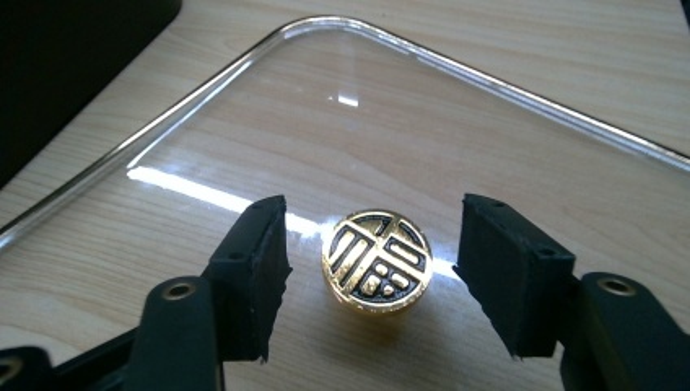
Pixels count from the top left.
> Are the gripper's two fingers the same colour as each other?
Yes, both fingers are black.
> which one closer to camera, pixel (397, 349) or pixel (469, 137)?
pixel (397, 349)
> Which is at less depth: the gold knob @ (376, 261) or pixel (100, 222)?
gold knob @ (376, 261)
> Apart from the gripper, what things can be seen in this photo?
gold knob, clear lid with shiny rim, wood-grain surface, dark object in corner
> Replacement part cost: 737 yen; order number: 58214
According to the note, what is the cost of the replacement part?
737 yen
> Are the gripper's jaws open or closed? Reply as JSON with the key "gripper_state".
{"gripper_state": "open"}
